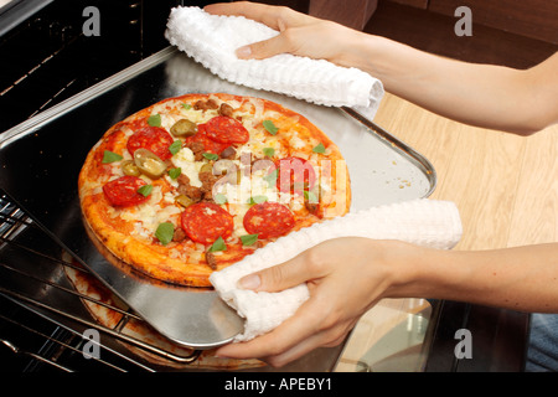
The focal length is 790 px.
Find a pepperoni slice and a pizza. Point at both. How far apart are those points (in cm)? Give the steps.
Pepperoni slice: at (268, 220), depth ≈ 79.9 cm
Pizza: at (207, 182), depth ≈ 82.3 cm
Offset across the image ≈ 7.5 cm
Depth offset = 82.3 - 79.9 = 2.4 cm
Distance = sqrt(offset across the image^2 + depth offset^2) = sqrt(7.5^2 + 2.4^2) = 7.9 cm
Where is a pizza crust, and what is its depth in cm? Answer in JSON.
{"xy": [190, 252], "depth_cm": 77.6}
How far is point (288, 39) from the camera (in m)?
0.907
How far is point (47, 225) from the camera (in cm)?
77.4
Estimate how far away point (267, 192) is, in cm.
83.1
